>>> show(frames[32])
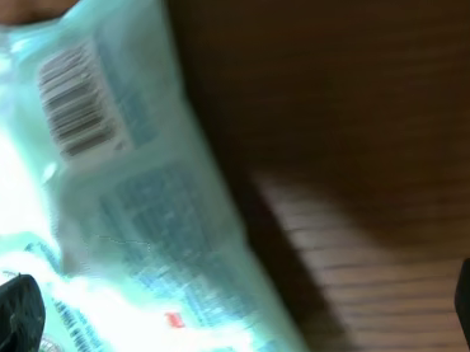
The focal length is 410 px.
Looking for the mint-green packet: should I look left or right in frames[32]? left
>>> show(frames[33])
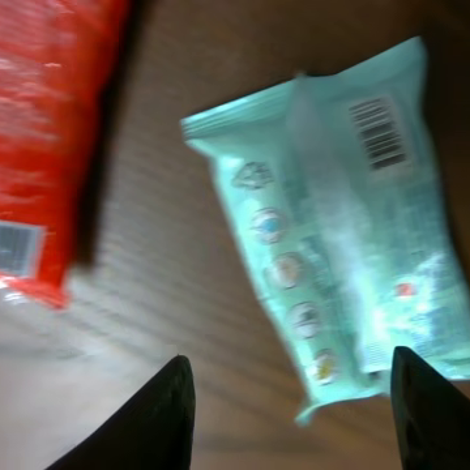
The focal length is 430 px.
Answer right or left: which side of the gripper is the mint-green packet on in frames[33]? right
